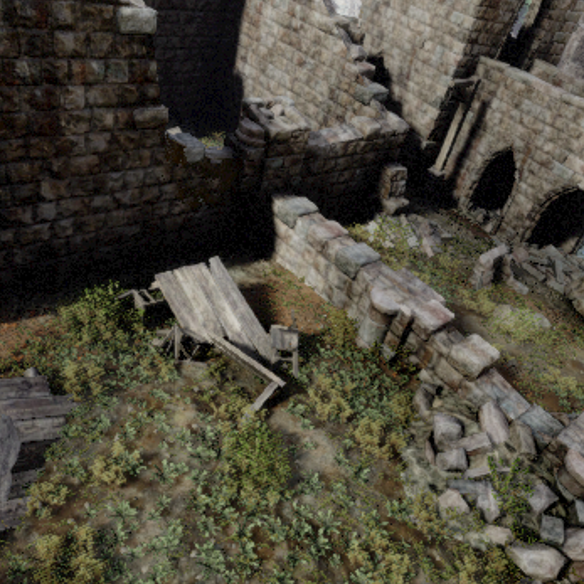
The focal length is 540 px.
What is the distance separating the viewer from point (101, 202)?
453 inches

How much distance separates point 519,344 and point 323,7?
1222cm

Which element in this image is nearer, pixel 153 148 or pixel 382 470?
pixel 382 470

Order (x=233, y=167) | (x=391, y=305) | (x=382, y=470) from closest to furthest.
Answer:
(x=382, y=470) → (x=391, y=305) → (x=233, y=167)

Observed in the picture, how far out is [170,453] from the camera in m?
8.95

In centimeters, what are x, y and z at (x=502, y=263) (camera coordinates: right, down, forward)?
(622, -90, 1595)

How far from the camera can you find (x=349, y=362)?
38.3ft

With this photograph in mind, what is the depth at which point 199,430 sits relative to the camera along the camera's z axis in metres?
9.47

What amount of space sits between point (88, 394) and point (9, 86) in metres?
5.48

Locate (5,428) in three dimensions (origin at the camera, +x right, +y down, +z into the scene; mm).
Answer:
(-4313, 2024, 8233)

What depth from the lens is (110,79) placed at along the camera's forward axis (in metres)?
9.97

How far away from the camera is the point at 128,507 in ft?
26.4

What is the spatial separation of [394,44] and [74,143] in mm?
15663

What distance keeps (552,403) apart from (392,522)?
210 inches

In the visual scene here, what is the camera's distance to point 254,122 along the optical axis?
1334 cm

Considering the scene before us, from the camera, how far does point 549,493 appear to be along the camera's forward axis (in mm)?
9062

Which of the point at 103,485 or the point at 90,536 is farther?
the point at 103,485

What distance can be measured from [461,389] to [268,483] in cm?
459

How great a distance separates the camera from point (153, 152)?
38.0 feet

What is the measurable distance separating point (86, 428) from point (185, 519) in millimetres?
2331

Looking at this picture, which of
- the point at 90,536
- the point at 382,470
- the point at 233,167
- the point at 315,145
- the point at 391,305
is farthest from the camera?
the point at 315,145

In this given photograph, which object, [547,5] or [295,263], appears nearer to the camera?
[295,263]

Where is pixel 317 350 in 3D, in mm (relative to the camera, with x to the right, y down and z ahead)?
(539, 1234, 11747)
